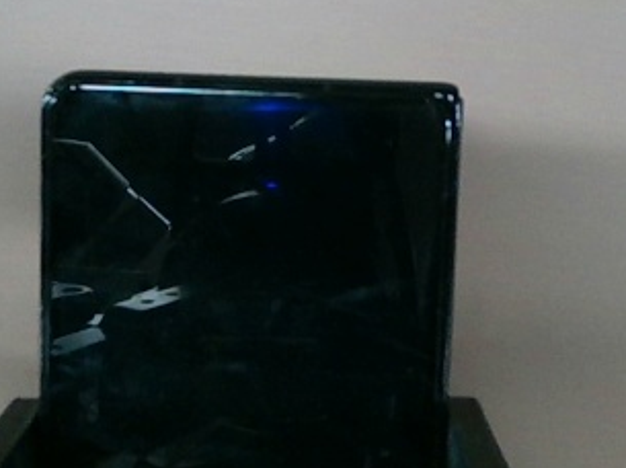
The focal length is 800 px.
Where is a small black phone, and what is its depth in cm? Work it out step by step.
Position in the image: (249, 232)
Opposite edges: (44, 341), (449, 346)
Apparent size = sqrt((449 - 44)^2 + (346 - 341)^2) = 405 px
True size: about 7.3 cm
Distance from the camera = focal length * true size / apparent size = 800 * 7.3 / 405 = 14.4 cm
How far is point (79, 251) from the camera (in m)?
0.142
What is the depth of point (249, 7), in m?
0.199
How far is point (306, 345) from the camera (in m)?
0.142
